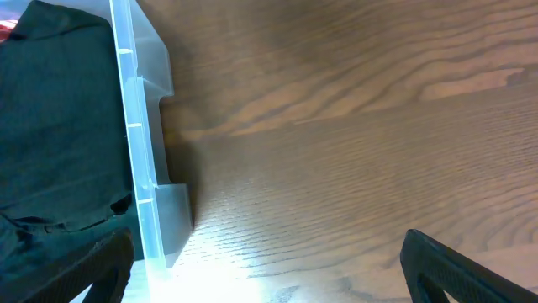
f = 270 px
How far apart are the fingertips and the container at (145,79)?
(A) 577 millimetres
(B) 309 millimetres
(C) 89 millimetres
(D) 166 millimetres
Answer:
D
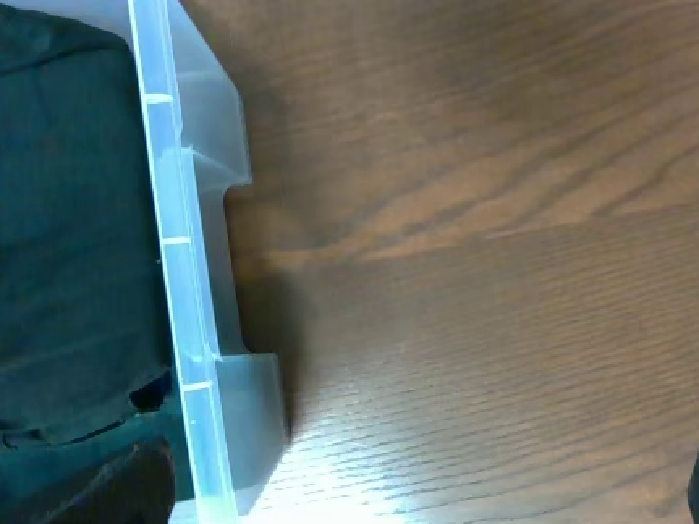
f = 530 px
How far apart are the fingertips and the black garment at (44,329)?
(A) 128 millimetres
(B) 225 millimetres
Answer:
B
